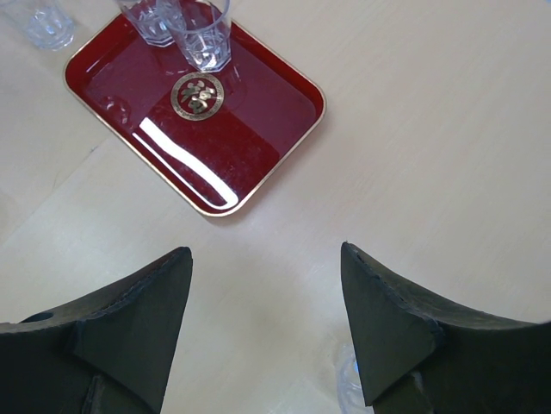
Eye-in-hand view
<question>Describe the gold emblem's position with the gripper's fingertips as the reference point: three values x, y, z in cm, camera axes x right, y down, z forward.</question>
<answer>(-7.6, -13.8, 20.2)</answer>
